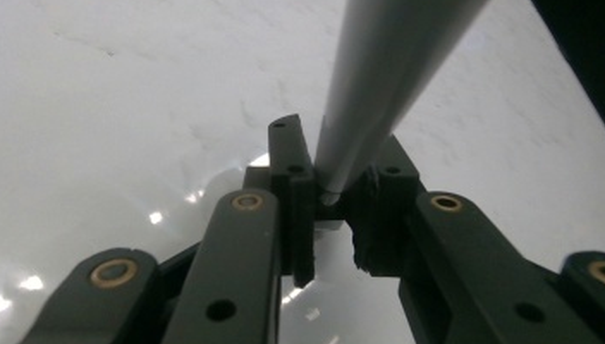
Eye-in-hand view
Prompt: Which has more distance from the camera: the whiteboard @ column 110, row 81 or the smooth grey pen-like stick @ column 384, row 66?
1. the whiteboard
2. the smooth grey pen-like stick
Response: 1

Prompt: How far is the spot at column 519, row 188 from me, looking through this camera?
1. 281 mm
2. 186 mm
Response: 2

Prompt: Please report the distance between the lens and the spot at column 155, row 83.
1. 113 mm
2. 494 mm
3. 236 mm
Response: 1

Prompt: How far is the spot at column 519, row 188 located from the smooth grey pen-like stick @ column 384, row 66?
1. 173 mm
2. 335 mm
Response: 1

